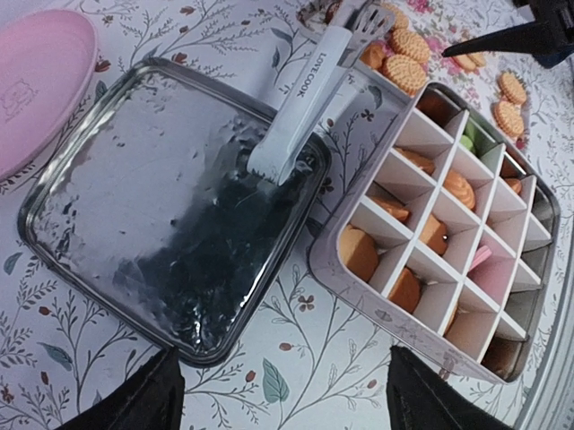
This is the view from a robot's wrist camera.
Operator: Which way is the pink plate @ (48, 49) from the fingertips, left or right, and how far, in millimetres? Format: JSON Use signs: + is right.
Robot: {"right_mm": -236}
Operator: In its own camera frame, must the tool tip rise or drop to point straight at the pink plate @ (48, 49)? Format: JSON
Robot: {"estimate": "up"}
